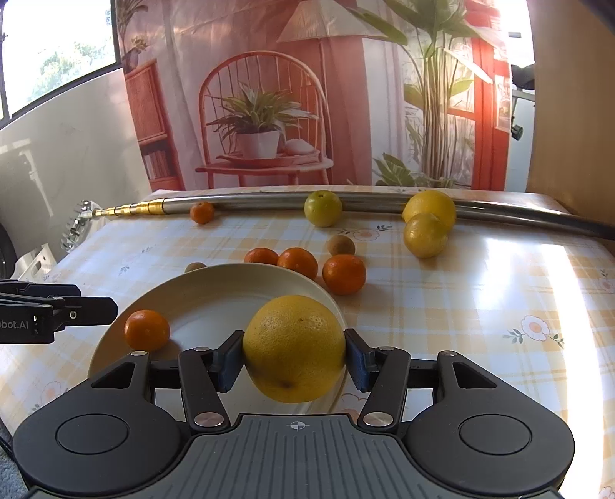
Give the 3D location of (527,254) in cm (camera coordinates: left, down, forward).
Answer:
(-27.5, -1.6, 25.7)

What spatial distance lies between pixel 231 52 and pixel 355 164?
0.492 m

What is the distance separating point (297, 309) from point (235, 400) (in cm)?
10.0

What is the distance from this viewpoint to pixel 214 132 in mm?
812

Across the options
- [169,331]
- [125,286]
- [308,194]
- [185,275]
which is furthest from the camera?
[308,194]

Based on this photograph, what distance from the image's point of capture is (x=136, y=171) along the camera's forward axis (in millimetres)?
1148

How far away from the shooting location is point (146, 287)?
301 mm

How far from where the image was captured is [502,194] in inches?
16.32

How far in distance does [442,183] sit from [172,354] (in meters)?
0.744

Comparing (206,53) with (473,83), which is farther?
(206,53)

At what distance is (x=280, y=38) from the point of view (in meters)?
0.581

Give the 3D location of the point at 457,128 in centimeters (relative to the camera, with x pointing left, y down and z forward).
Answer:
(-41.0, -35.2, 57.8)

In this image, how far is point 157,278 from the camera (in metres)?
0.313

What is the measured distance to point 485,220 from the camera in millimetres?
324

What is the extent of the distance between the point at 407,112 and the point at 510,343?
64.1 cm

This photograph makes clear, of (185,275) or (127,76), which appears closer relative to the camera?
(185,275)

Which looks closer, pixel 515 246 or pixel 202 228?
pixel 515 246

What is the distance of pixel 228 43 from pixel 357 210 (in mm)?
670

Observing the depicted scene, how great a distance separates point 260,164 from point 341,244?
641mm

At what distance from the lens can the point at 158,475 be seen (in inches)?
1.49

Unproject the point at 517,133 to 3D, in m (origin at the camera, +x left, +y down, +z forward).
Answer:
(-0.739, -0.446, 0.657)

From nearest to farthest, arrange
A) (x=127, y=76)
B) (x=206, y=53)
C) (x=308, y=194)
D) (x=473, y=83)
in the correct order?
(x=308, y=194) < (x=473, y=83) < (x=206, y=53) < (x=127, y=76)

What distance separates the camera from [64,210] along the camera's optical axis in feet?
3.396
